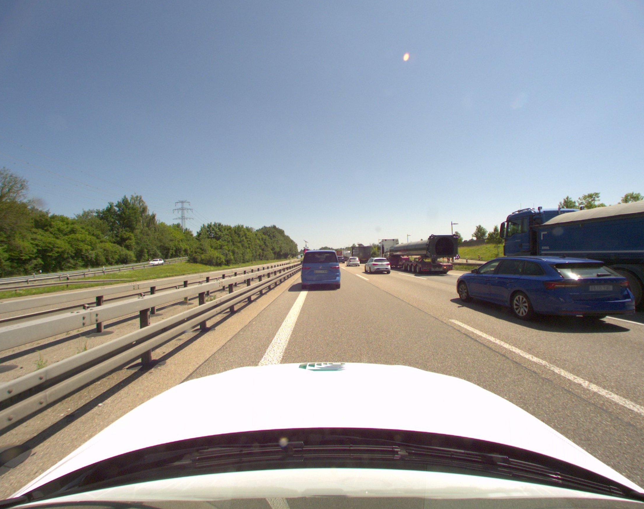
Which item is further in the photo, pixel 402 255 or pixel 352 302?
pixel 402 255

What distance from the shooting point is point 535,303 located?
622cm

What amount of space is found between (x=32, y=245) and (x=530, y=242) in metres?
56.2

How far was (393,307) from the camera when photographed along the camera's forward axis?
27.3 ft

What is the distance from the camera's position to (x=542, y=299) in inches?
236

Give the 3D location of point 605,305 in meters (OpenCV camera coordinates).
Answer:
(5.26, 0.94, 5.35)

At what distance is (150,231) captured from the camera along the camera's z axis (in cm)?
7444

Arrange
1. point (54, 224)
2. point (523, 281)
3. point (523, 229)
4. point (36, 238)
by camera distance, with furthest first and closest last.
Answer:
point (54, 224) → point (36, 238) → point (523, 229) → point (523, 281)

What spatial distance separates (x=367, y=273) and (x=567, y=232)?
16.3 meters

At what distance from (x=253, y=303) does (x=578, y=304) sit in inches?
332

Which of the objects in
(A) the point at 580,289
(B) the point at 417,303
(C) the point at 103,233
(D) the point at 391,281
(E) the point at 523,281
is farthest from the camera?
(C) the point at 103,233

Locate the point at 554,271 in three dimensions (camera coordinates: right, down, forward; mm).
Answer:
(4804, 352, 5949)

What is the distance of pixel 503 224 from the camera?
40.2 ft

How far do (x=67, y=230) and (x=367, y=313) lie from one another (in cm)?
6031

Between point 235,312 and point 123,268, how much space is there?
56.6 metres

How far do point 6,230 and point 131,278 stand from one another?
676 inches

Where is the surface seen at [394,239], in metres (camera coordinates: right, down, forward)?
(10.23, -2.09, 40.43)

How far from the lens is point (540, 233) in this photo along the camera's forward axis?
10.5 metres

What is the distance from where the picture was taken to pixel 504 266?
25.0 ft

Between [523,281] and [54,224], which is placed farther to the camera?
[54,224]

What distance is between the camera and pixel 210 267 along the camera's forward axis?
217ft

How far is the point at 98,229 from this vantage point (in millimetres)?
62355

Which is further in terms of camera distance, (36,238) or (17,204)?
(36,238)
